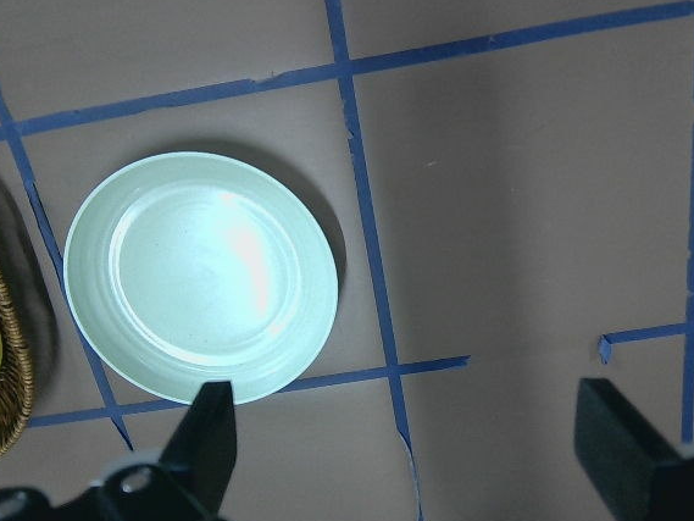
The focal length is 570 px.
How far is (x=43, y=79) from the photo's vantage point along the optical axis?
39.0 cm

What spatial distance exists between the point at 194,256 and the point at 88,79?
139 mm

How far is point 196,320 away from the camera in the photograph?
44.2 cm

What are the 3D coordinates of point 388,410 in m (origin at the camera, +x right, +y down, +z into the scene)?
(0.035, 0.126, 0.478)

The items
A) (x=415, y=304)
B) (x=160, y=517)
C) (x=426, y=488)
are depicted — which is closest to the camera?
(x=160, y=517)

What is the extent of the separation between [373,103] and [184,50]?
5.12 inches

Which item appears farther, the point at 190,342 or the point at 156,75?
the point at 190,342

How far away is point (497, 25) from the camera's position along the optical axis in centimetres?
36.8

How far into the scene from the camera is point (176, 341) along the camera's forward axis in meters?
0.45

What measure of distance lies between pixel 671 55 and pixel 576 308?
0.19 meters

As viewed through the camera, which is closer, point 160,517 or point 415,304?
point 160,517

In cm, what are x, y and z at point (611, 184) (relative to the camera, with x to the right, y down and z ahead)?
(19.0, -5.4, 40.4)

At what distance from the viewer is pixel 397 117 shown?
1.284 ft

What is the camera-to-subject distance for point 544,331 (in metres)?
0.45

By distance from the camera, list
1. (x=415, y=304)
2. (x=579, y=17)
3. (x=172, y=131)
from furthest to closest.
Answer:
1. (x=415, y=304)
2. (x=172, y=131)
3. (x=579, y=17)

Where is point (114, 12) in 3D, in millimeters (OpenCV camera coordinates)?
(-152, -161, 373)

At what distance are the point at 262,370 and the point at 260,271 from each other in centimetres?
8.0

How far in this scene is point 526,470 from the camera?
49.7 cm

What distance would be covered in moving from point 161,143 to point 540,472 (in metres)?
0.41

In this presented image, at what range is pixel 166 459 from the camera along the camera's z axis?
110 mm

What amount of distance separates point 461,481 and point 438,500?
0.03m

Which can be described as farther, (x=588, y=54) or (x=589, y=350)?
(x=589, y=350)

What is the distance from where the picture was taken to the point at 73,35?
14.94 inches
